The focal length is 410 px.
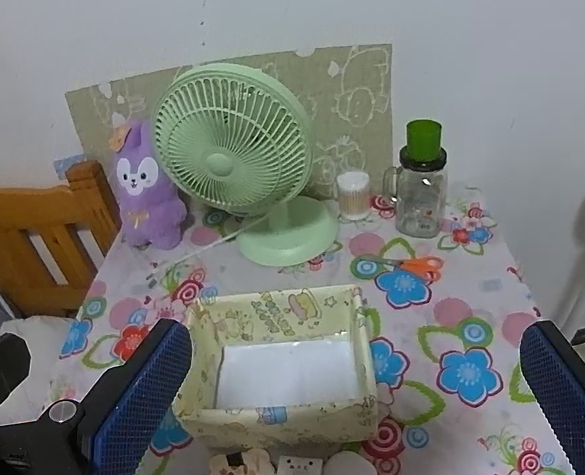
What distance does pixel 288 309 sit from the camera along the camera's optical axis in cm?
47.9

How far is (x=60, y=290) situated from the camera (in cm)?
95.2

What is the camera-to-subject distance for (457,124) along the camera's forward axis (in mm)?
669

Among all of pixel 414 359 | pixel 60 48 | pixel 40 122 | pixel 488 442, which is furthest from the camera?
pixel 40 122

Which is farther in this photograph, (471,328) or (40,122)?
(40,122)

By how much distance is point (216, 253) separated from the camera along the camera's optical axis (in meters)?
0.697

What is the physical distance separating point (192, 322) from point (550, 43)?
71.1 centimetres

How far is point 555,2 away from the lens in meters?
0.500

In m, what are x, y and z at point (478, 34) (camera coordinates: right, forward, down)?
(0.295, 0.561, -0.332)

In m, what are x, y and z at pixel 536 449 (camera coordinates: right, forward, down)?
(0.254, 0.346, 0.240)

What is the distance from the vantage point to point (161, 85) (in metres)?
0.651

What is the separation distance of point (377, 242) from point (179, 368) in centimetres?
57.1

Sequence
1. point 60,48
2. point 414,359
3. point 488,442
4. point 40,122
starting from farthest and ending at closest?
point 40,122 → point 60,48 → point 414,359 → point 488,442

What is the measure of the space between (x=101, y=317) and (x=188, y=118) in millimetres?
364

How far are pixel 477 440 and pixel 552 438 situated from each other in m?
0.089

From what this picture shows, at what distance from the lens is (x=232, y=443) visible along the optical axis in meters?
0.407

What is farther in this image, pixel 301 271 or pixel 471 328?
pixel 301 271

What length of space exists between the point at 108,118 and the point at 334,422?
0.637m

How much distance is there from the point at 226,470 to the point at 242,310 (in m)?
0.189

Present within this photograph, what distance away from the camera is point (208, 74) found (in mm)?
431

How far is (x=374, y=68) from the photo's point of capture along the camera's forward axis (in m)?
0.617

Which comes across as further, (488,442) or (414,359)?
(414,359)

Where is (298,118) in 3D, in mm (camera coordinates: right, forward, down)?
(5, 460, -137)
